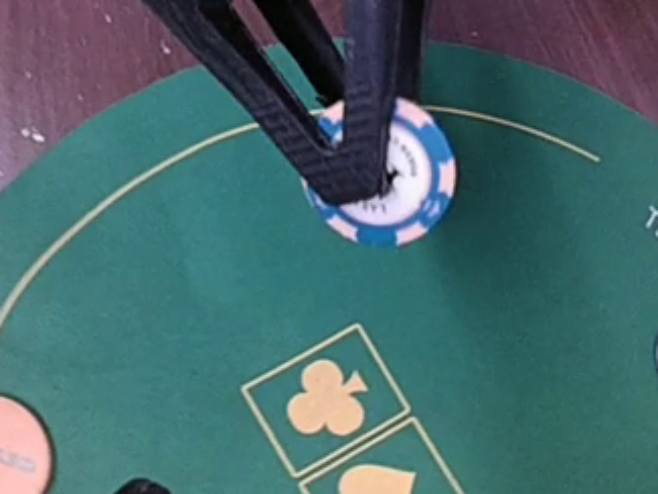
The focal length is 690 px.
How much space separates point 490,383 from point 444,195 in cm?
14.4

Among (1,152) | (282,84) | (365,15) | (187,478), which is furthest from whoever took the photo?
(1,152)

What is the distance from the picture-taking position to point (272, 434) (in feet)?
0.896

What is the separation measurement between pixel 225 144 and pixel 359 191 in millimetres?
141

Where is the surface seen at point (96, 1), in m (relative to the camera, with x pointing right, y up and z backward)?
(-0.115, 0.114, -0.306)

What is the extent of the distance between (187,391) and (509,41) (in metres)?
0.225

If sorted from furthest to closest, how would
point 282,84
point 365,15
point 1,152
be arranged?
point 1,152
point 282,84
point 365,15

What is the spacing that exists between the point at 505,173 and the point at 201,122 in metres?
0.139

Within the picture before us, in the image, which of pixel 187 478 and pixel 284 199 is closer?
pixel 187 478

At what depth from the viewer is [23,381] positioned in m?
0.266

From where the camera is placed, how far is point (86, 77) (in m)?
0.297

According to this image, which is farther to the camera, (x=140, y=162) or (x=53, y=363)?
(x=140, y=162)

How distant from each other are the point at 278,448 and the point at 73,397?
8.5 centimetres

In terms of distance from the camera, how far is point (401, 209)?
0.172 m

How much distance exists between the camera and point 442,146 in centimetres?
16.5

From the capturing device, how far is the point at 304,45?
7.83 inches

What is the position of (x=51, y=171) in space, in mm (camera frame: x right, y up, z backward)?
(-122, 30, -285)

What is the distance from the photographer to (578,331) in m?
0.295

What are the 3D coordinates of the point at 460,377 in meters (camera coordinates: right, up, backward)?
(0.055, -0.056, -0.286)

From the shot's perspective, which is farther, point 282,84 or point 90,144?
point 90,144

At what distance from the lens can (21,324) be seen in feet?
0.886

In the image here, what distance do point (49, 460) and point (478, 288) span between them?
7.67 inches

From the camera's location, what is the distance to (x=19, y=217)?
0.278 metres
